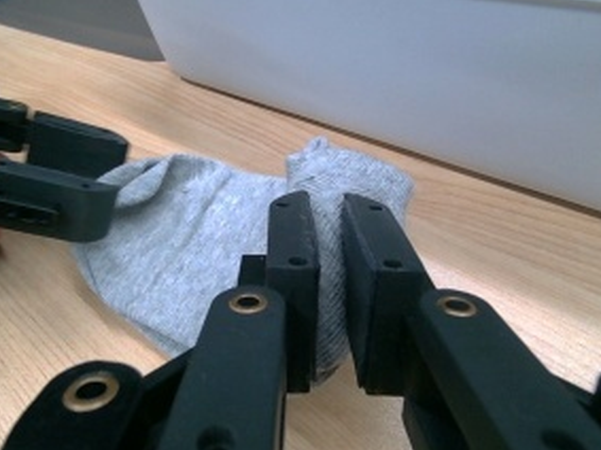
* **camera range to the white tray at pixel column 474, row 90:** 0.158 metres
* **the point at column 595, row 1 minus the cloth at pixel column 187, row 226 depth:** -0.070 metres
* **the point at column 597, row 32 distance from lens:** 0.121 metres
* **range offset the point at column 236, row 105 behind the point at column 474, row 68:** 0.102 metres
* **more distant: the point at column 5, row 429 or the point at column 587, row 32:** the point at column 5, row 429
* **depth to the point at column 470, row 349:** 0.061 metres
